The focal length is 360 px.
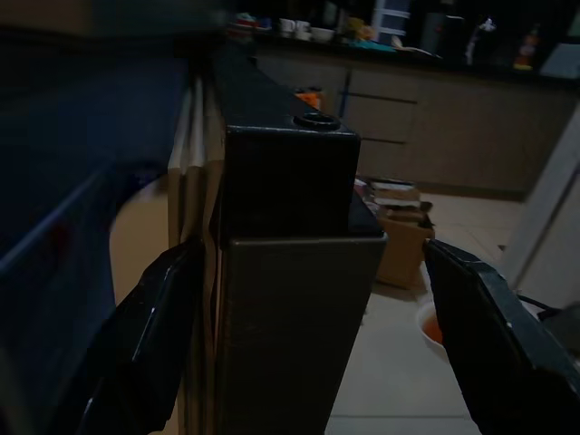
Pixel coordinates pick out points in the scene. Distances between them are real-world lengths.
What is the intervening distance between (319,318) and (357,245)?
0.98 inches

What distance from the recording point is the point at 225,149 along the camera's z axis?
7.7 cm

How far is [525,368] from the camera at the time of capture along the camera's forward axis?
0.210ft

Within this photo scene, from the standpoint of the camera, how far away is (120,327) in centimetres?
6.9

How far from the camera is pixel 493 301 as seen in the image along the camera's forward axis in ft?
0.24

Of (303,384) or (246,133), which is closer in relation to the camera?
(246,133)

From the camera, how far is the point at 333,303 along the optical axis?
0.09 m

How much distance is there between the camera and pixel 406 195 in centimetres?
106.6

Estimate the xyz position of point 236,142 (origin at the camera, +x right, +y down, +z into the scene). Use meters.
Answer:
(-0.011, -0.016, 0.076)

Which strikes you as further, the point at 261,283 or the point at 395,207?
the point at 395,207

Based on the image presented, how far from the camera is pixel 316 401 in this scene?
11.6cm

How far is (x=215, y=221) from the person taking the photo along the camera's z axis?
0.09 meters

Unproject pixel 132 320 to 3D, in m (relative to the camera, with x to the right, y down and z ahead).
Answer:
(-0.031, 0.020, 0.070)

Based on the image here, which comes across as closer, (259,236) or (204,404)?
(259,236)

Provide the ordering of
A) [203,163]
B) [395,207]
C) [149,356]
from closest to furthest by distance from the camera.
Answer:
[149,356] → [203,163] → [395,207]

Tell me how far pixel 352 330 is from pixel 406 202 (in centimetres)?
101.0

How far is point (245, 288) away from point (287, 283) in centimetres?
1.0

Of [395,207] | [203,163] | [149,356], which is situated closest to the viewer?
[149,356]

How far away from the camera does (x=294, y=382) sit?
0.362 feet

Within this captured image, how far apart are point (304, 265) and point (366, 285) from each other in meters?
0.02

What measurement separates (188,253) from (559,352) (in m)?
0.08

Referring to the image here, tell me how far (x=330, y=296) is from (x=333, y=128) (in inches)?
1.64

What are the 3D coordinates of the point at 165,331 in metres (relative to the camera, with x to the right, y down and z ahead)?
(-0.026, 0.023, 0.074)
